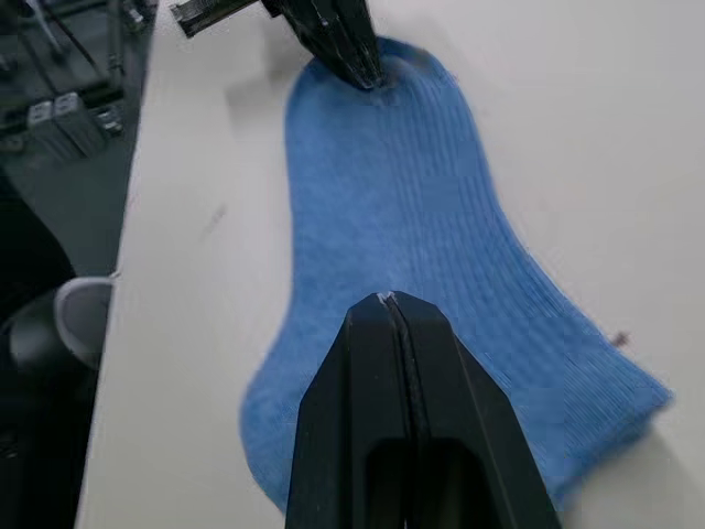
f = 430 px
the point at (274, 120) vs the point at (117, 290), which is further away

Comparing the point at (117, 290) and the point at (274, 120), the more distant object is the point at (274, 120).

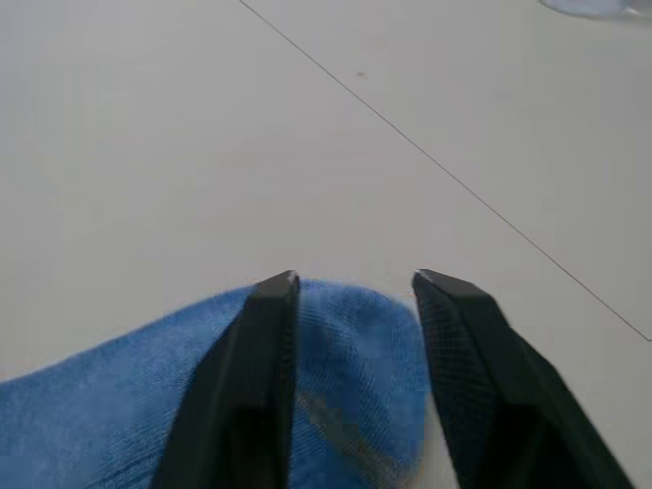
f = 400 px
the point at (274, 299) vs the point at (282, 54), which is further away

Comparing the point at (282, 54) and the point at (274, 299), the more distant object is the point at (282, 54).

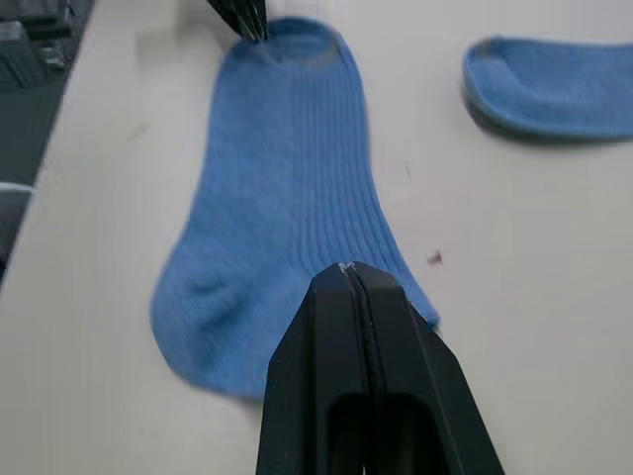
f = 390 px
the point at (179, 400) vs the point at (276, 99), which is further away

Comparing the point at (276, 99) and the point at (179, 400), the more distant object is the point at (276, 99).

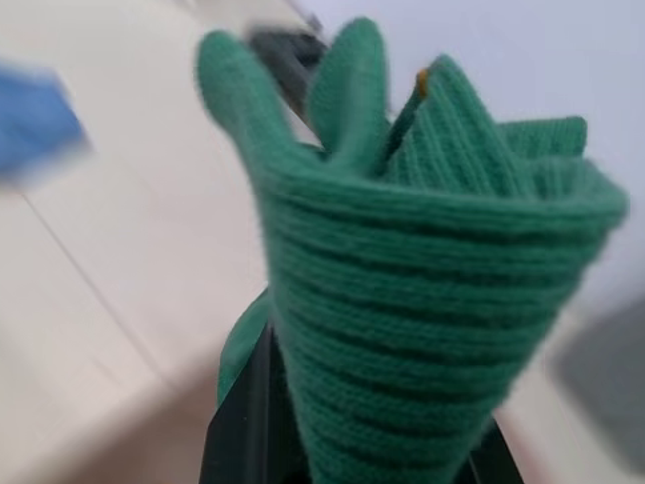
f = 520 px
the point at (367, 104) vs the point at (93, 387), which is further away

Comparing the point at (93, 387) and the point at (367, 104), the more distant object is the point at (93, 387).

